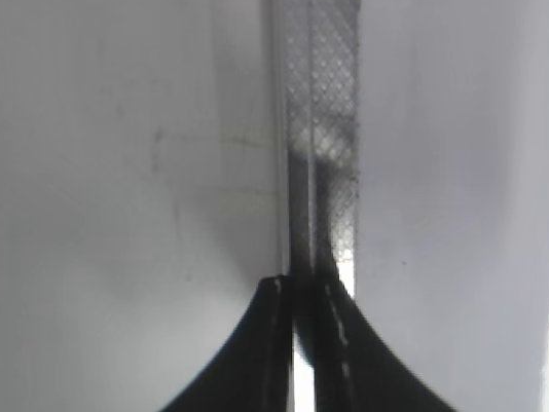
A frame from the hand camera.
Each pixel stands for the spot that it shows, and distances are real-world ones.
measured distance pixel 463,43 to pixel 252,103: 0.05 m
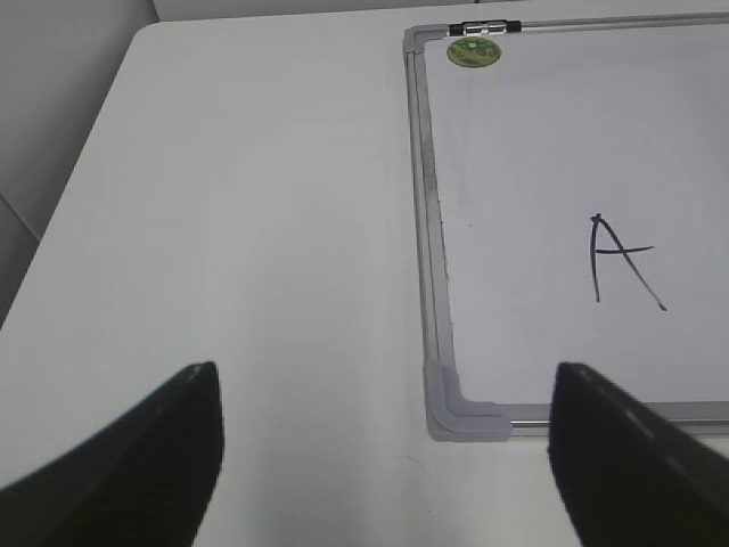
measured distance pixel 194,197 to pixel 510,239: 0.27 m
